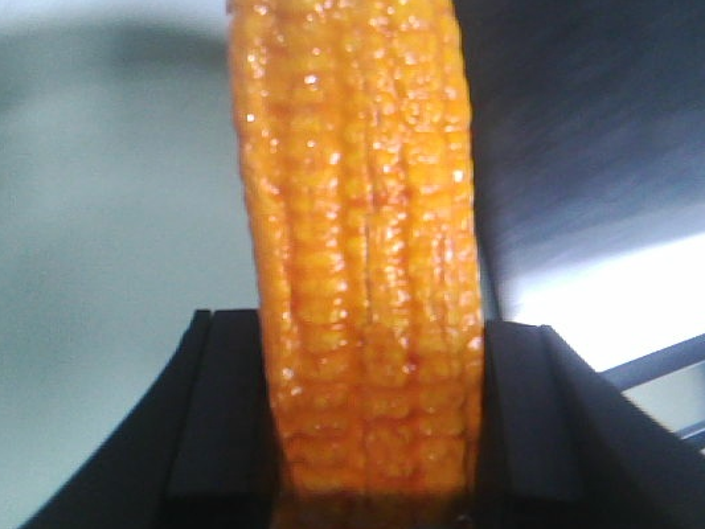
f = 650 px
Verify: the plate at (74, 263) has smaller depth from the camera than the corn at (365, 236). No
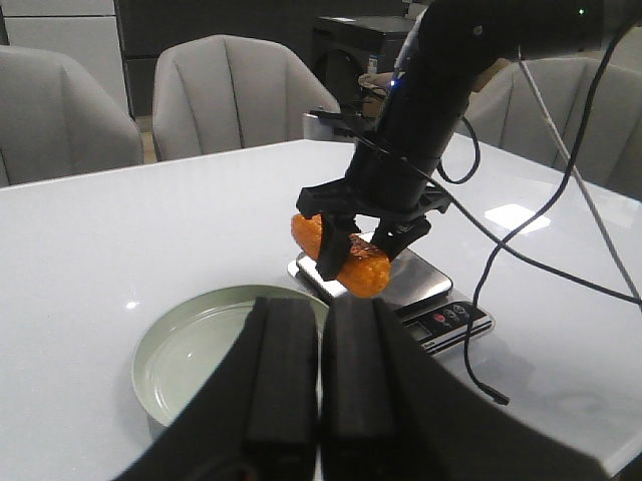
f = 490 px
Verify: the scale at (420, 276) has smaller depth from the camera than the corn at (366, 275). No
